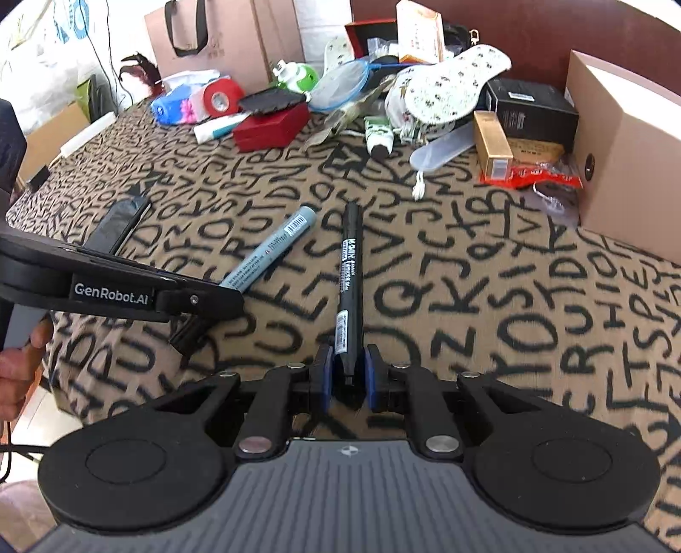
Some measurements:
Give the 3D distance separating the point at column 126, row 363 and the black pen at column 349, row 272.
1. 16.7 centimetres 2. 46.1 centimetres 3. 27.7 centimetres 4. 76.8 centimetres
1. 16.7 centimetres
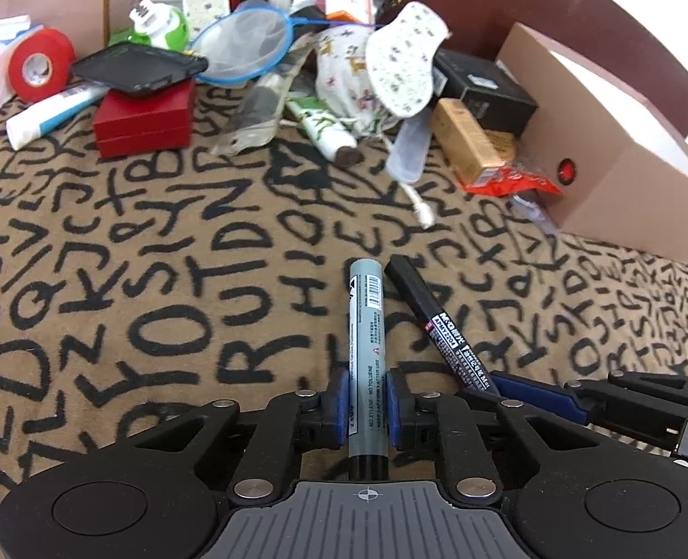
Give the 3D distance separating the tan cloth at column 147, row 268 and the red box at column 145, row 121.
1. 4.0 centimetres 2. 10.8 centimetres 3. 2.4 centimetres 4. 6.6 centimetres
2. 10.8 centimetres
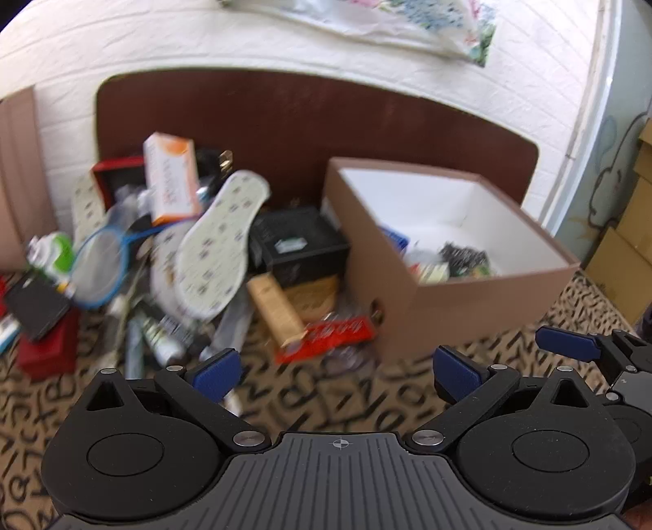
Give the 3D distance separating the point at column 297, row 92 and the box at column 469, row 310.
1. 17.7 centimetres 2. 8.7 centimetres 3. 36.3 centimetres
3. 36.3 centimetres
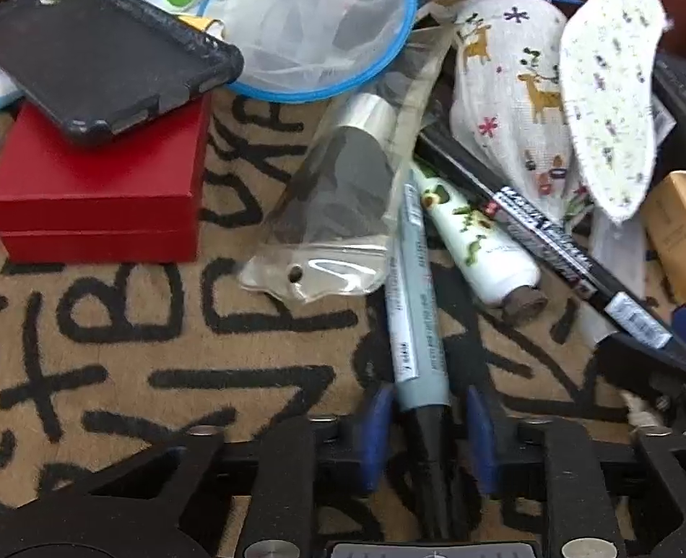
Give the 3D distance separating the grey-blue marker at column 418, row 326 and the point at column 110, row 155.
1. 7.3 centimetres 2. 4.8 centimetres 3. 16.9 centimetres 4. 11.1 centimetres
4. 11.1 centimetres
